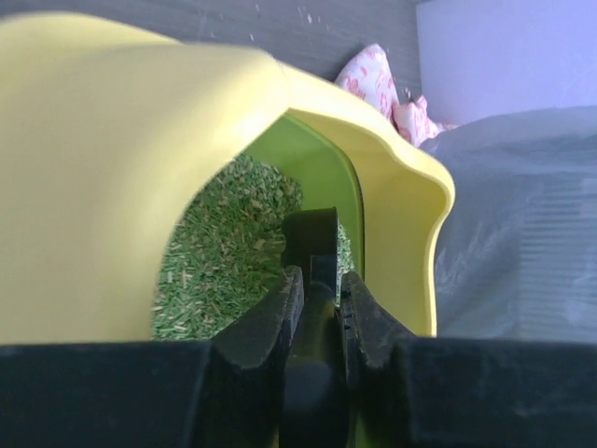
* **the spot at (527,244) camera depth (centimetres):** 26
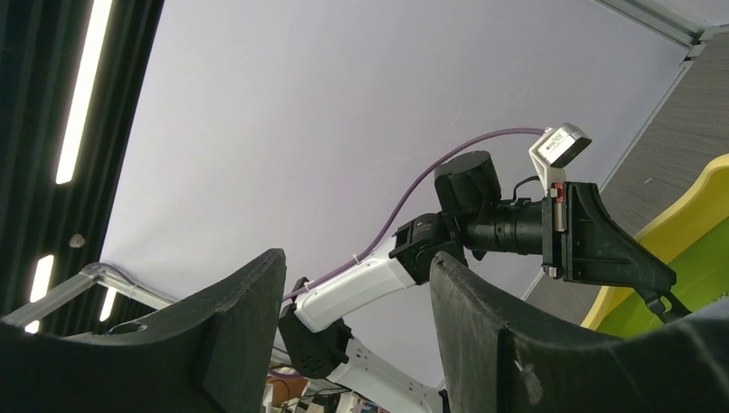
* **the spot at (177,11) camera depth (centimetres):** 77
